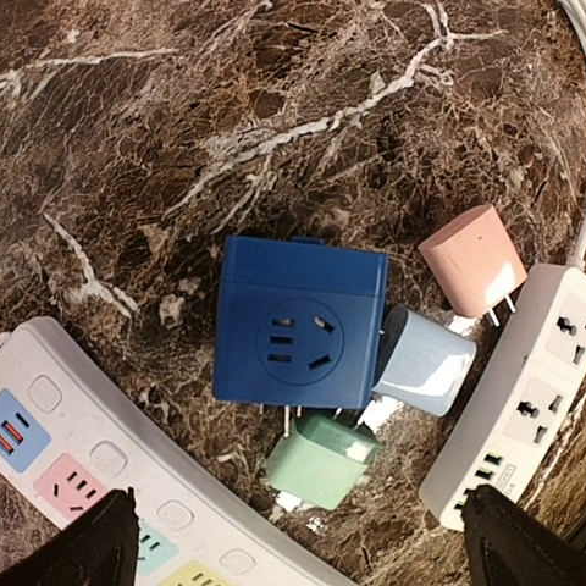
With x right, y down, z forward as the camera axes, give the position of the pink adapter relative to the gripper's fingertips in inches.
[3.1, -2.8, 3.7]
